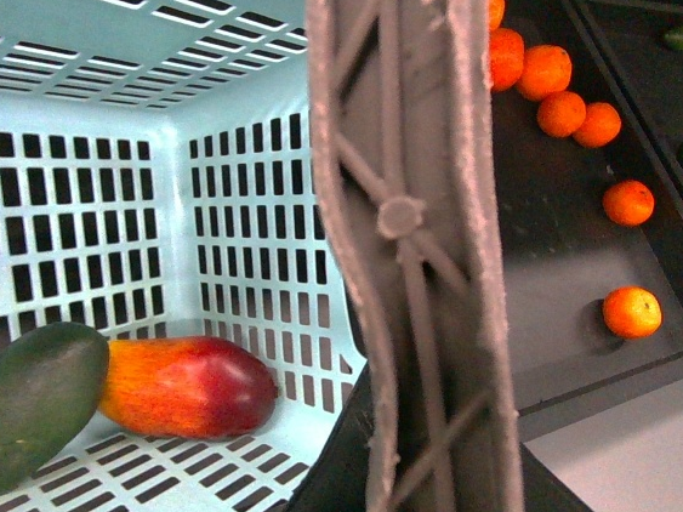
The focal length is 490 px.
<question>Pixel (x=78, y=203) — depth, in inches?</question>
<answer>11.7 in.</answer>
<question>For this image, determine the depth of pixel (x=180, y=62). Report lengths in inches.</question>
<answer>Approximately 9.3 in.</answer>
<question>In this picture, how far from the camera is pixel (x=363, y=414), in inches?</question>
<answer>3.1 in.</answer>
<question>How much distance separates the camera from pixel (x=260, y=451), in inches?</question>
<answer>It's about 10.8 in away.</answer>
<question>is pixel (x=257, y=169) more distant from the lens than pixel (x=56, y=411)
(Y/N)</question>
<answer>Y.</answer>
